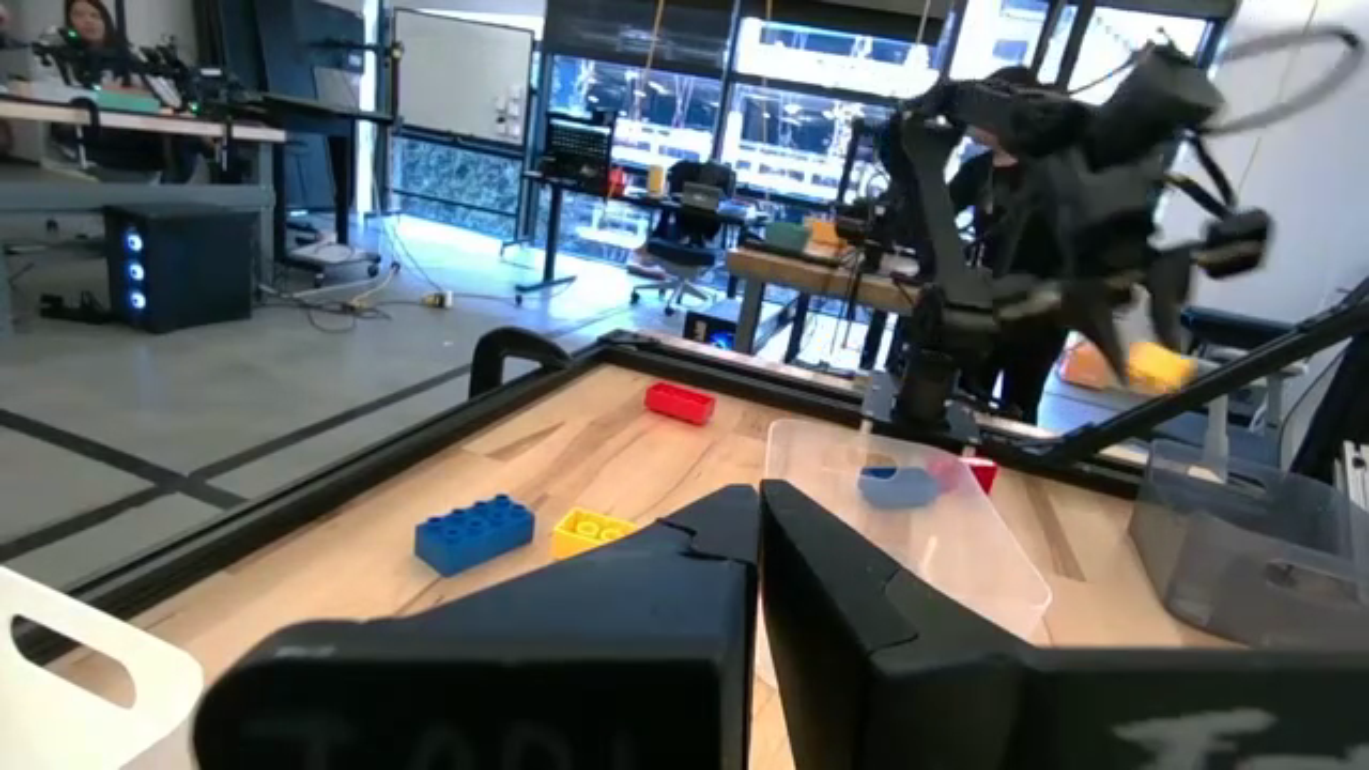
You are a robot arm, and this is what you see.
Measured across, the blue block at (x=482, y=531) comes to 3 cm.
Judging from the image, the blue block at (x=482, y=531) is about 7 cm long.
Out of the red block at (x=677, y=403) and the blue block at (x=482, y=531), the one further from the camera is the red block.
